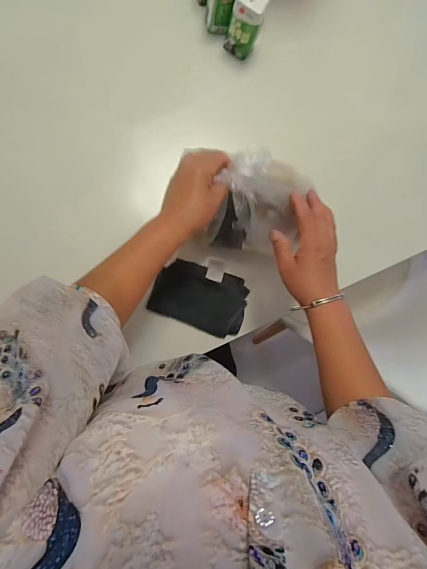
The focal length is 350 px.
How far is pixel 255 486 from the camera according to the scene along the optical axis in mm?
235

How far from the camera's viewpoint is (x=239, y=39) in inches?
23.62

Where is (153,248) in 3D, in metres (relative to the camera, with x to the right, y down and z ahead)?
(-0.070, -0.041, 0.399)

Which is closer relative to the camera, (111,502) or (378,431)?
(111,502)

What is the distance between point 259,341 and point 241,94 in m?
0.89

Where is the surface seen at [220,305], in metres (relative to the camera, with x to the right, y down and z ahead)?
(0.012, 0.036, 0.599)

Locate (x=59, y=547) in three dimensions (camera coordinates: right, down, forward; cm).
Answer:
(-7.9, 13.5, 17.1)

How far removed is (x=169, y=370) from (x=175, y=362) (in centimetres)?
1.7

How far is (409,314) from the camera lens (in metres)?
0.97

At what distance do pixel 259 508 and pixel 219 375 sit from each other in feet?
0.54

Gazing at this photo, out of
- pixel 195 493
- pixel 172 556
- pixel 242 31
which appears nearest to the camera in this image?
pixel 172 556

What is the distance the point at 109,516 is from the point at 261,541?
92 millimetres

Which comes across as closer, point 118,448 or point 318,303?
point 118,448

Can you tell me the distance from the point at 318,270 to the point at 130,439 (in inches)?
11.74

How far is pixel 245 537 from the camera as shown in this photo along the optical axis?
0.21m

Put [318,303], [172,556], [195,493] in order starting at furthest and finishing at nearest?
1. [318,303]
2. [195,493]
3. [172,556]

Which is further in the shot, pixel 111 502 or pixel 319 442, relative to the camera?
pixel 319 442

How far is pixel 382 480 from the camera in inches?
13.21

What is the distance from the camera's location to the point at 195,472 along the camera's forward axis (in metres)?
0.23

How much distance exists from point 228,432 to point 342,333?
0.22 m

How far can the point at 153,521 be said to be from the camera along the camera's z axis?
0.616 feet

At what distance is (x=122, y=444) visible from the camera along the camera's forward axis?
0.23 meters

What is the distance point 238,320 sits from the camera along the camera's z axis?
59.5 cm
